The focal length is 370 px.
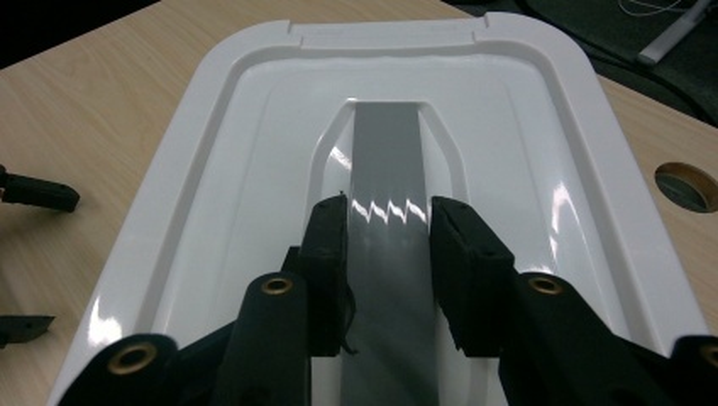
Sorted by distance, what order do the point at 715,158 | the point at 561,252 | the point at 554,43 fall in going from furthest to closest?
the point at 715,158, the point at 554,43, the point at 561,252

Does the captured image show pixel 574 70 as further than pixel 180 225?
Yes

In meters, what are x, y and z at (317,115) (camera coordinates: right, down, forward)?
(-0.017, -0.036, 0.151)

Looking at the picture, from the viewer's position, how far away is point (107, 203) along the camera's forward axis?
282 millimetres

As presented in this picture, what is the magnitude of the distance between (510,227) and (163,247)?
10.0 cm

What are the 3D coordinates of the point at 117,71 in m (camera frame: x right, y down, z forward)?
(-0.240, -0.131, 0.365)

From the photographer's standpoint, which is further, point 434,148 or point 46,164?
point 46,164

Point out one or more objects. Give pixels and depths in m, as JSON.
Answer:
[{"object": "grey handle strip", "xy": [386, 153], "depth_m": 0.127}]

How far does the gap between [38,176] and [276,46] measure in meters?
0.259

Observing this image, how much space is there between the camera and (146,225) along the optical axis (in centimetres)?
10.6

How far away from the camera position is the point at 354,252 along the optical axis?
98mm

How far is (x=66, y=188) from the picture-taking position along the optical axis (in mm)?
266

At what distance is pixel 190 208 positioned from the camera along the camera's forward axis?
0.120 meters

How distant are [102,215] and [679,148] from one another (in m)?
0.474

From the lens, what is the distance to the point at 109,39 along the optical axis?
39.3cm

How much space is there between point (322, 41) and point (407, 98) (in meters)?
0.051

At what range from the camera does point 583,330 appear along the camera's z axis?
0.182 feet

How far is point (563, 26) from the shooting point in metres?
1.475
